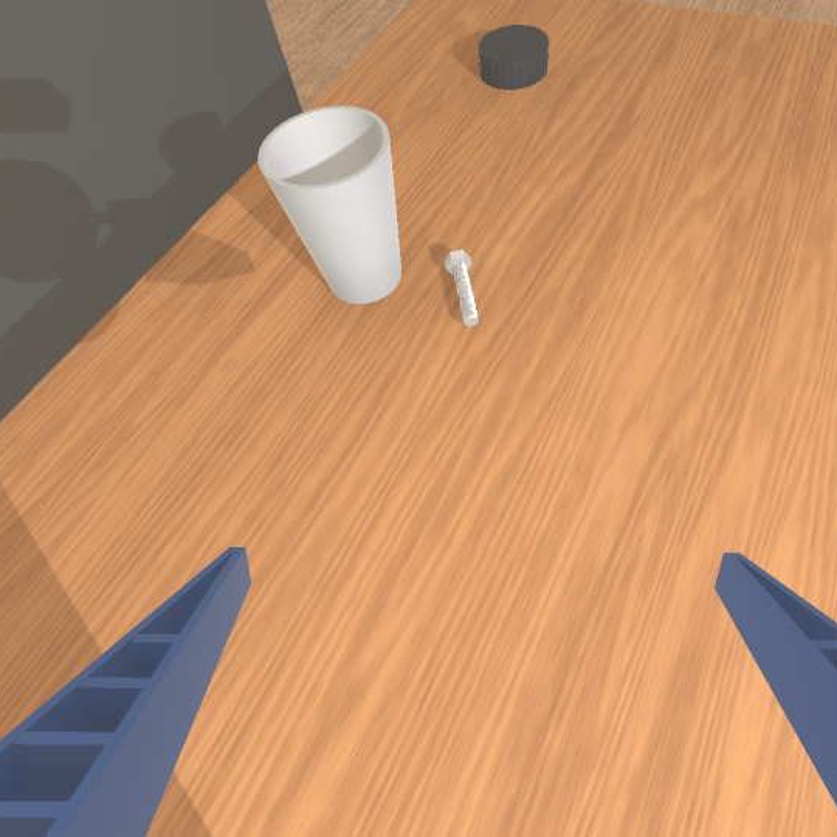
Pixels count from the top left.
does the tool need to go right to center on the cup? No
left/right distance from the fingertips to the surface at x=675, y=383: Right: 4.9 inches
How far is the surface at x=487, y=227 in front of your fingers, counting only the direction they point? 13.5 inches
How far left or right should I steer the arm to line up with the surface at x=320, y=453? Left: 3.2 inches
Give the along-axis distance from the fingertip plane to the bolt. 11.2 inches
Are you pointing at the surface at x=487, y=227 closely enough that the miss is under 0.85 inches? No
